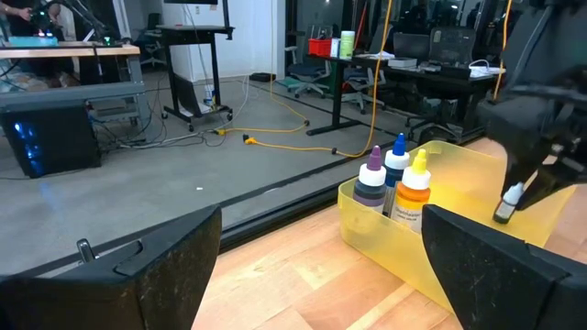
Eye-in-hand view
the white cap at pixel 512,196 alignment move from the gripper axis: Right: 24.1 cm and down: 9.3 cm
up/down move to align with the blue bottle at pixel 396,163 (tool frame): Down: 5.7 cm
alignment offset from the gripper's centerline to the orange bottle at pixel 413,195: Right: 10.8 cm and down: 7.4 cm
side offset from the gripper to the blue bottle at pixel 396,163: Right: 10.5 cm
